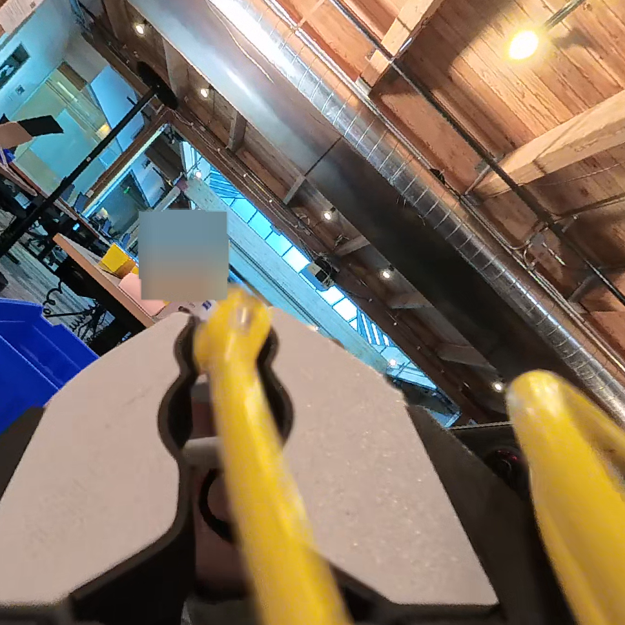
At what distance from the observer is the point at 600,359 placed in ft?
14.54

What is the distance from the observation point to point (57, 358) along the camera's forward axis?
0.57 metres

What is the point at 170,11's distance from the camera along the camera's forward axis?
14.405 ft

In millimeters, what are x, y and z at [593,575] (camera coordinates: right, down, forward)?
(29, 28, 59)

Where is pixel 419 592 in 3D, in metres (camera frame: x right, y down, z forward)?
(0.012, 0.035, 0.064)

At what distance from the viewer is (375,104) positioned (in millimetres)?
4205

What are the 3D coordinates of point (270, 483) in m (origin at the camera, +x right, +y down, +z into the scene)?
(-0.006, 0.023, 0.067)

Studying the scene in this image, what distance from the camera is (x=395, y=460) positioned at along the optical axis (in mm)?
84

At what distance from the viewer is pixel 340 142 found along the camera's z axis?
4611 mm

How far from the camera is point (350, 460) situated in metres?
0.08

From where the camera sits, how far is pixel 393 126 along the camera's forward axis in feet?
13.95

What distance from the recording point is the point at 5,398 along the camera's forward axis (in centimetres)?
38.1
